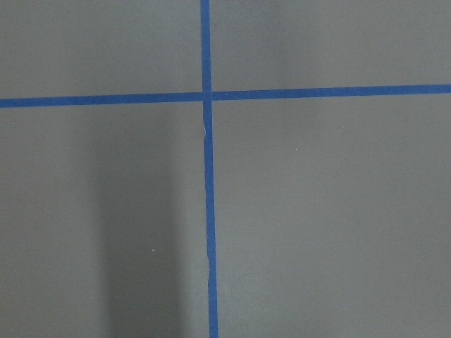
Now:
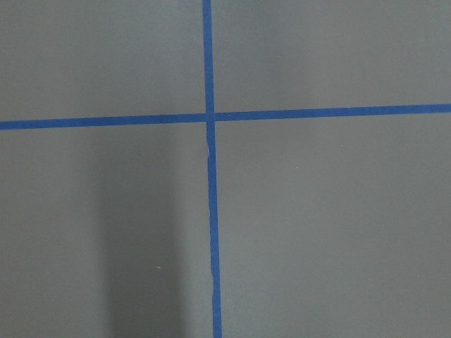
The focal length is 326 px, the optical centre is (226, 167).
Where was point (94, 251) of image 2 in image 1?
[88, 233]
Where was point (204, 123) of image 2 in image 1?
[201, 102]
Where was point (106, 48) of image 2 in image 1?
[100, 24]
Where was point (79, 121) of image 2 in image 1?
[72, 99]
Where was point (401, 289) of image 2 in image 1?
[401, 275]
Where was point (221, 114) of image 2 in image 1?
[218, 93]
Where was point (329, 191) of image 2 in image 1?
[329, 174]
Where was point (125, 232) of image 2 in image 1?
[120, 213]
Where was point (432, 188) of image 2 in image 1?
[437, 172]
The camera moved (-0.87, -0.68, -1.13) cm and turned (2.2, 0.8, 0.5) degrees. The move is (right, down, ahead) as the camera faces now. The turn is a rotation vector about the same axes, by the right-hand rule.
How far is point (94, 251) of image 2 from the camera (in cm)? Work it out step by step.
Match in image 1: (88, 233)
Lens distortion: small
With the camera's turn undone = (88, 233) rotated by (-2.2, -0.8, -0.5) degrees = (82, 248)
Disparity in x = 82 - 94 = -12 px
Pixels from centre = 82 - 226 = -144 px
Depth = (focal length · move right - pixels from centre · move ahead) / disparity = (326 · (-0.87) - (-144) · (-1.13)) / (-12) = (-283.62 - 162.72) / (-12) = -446.34 / (-12) = 37.2 cm
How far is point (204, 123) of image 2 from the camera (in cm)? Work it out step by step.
Match in image 1: (201, 102)
Lens distortion: small
With the camera's turn undone = (201, 102) rotated by (-2.2, -0.8, -0.5) degrees = (196, 115)
Disparity in x = 196 - 204 = -8 px, too small to triangulate
Estimated depth ≈ 37.7 cm
